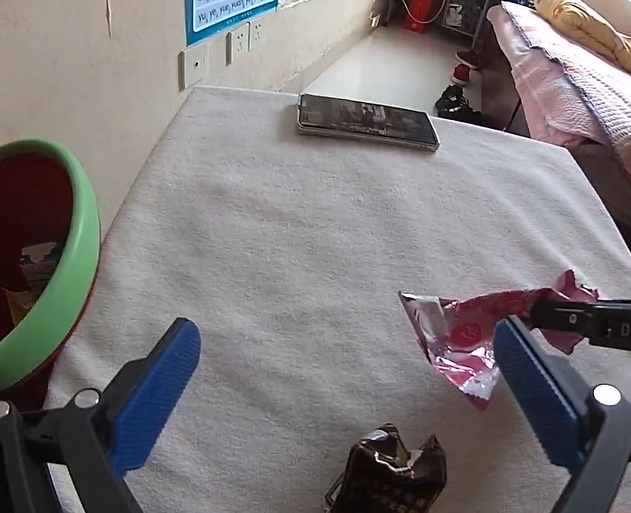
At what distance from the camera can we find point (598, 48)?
103.9cm

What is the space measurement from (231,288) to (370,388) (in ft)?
0.372

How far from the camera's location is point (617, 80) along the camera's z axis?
813 millimetres

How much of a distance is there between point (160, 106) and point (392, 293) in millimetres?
619

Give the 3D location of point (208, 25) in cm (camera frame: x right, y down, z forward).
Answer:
(-24.3, -48.5, 64.3)

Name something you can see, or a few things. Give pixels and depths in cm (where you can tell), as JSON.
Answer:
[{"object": "crumpled brown wrapper", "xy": [389, 489], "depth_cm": 15.1}, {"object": "phone", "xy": [366, 128], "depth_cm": 36.8}, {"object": "bed", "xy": [617, 84]}, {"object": "white towel-covered table", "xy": [321, 249], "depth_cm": 27.5}]

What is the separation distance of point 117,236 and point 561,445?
0.290 meters

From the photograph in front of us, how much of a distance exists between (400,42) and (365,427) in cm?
221.6

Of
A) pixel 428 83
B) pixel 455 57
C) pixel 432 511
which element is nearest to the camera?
pixel 432 511

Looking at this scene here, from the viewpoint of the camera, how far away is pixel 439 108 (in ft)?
4.389

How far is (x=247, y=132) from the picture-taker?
0.354 m

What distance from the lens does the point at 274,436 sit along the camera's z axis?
0.621ft

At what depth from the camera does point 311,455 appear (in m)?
0.184

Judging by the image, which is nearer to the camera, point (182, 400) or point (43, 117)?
point (182, 400)

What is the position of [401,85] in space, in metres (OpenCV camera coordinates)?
(0.381, -0.764, 1.474)

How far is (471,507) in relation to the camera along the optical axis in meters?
0.165

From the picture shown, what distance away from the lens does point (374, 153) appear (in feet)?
1.170

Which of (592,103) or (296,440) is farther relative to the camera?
(592,103)
